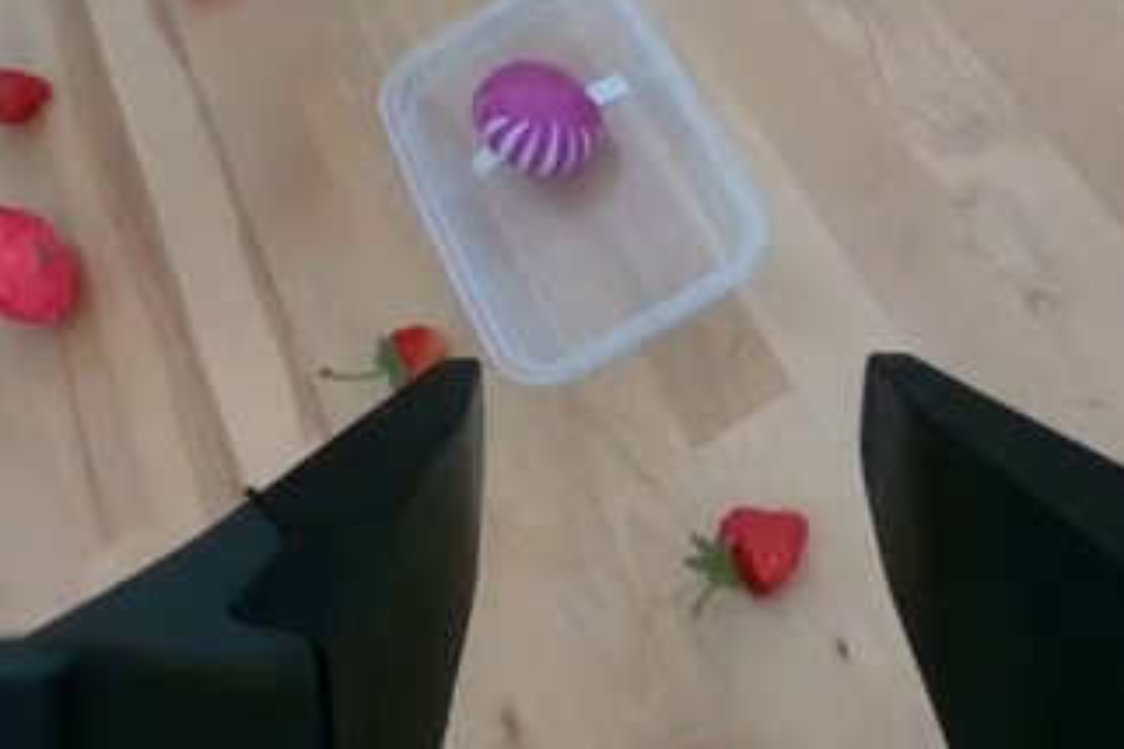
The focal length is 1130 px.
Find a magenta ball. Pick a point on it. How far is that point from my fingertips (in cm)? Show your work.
Where the fingertips would meet: pixel (668, 404), depth ≈ 10.9 cm
Magenta ball: pixel (537, 117), depth ≈ 48.4 cm
Forward = object depth − fingertip depth = 48.4 − 10.9 = 37.5 cm
Right of the fingertips ≈ -2.0 cm
Down from the fingertips ≈ -5.9 cm
Distance = √(forward² + right² + down²) = √(37.5² + (-2.0)² + (-5.9)²) = 38.0 cm
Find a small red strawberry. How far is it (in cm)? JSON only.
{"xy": [8, 96], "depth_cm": 62.7}
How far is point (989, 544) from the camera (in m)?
0.08
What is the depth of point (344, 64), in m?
0.59
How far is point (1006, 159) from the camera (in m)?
0.46
